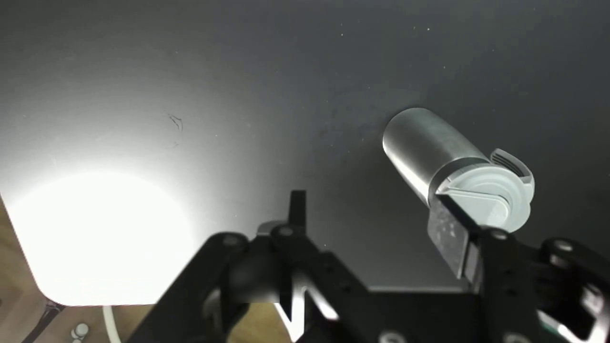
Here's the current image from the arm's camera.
Input: Depth estimate for the flask at [429, 143], please. Report lengths in millimetres.
Output: 417 mm
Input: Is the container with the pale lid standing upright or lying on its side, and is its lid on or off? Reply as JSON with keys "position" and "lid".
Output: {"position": "lying on its side", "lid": "on"}
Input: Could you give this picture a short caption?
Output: Gripper reaching over a dark tabletop
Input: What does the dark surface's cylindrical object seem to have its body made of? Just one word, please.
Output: Metal
